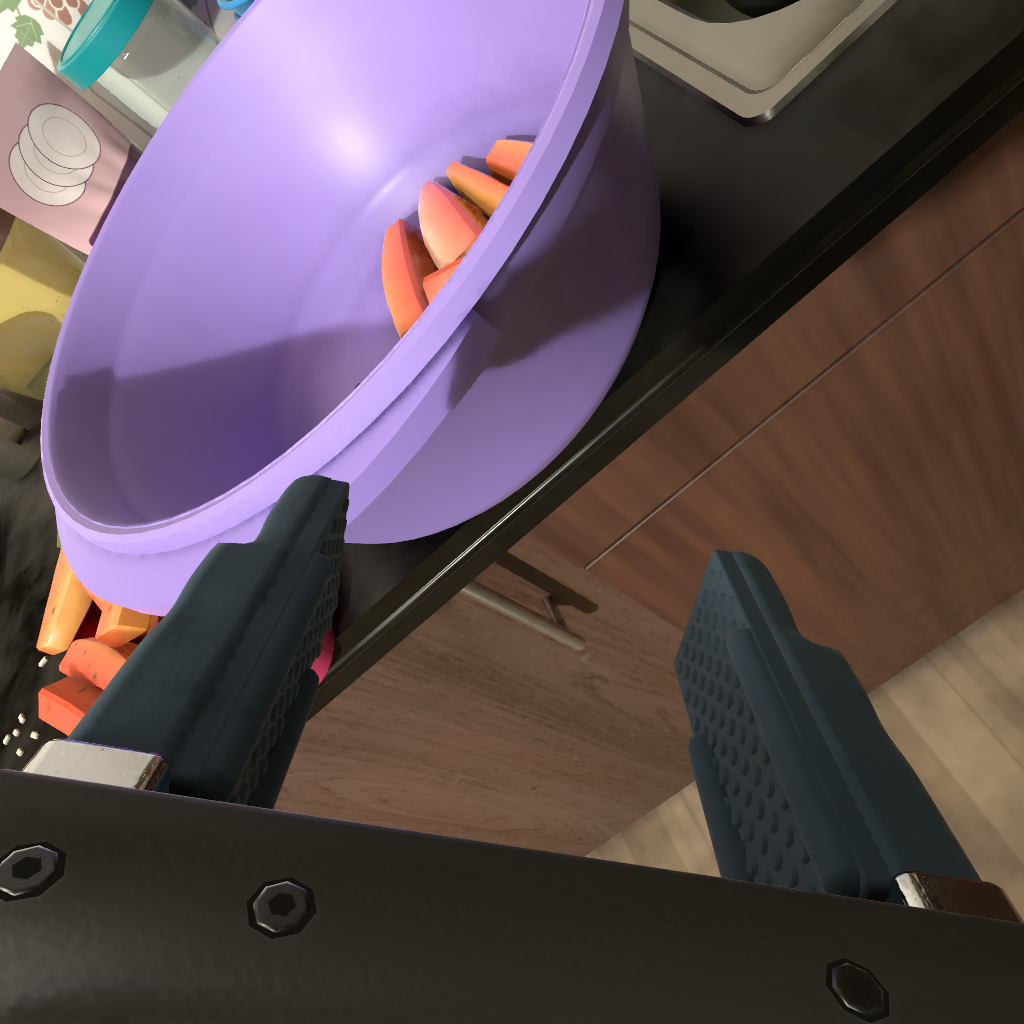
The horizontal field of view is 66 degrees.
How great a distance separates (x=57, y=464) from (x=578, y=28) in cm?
31.5

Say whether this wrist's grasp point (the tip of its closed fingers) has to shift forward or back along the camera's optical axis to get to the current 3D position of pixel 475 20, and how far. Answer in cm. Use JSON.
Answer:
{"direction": "forward", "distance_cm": 27.1}

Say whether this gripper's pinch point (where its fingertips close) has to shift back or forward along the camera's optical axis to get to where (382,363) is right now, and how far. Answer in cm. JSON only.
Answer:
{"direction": "forward", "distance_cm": 7.0}

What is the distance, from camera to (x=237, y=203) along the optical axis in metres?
0.494

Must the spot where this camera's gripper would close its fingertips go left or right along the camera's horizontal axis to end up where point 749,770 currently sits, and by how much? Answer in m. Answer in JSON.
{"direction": "right", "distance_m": 0.033}

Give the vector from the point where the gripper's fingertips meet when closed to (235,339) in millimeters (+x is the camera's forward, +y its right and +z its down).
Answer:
(336, -174, -120)

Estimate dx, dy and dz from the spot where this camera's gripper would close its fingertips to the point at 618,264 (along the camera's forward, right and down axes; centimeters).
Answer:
(13.8, 3.8, -10.5)

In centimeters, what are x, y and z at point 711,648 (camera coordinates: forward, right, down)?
(13.8, 3.5, 2.4)

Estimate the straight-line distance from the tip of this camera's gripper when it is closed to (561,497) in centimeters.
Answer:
23.8

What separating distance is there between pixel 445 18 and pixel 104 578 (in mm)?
349

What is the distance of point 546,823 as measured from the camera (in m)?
0.937

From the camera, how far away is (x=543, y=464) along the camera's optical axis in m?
0.333

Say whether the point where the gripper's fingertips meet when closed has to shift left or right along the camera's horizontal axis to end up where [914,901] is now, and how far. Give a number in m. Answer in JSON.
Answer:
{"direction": "right", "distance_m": 0.039}

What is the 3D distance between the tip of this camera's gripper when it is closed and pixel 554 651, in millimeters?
536

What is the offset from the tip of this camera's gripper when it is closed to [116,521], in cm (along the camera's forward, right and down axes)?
(15.7, -15.8, -0.9)

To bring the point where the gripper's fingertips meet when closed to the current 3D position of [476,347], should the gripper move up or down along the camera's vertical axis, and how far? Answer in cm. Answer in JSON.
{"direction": "up", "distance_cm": 6.0}

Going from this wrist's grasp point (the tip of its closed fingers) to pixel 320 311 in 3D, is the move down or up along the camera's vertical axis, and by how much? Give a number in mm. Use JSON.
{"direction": "up", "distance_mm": 146}

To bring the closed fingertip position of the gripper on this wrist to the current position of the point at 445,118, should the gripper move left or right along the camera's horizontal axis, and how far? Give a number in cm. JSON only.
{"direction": "left", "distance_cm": 4.2}

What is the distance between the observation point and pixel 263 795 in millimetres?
105

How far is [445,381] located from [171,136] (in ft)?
1.200
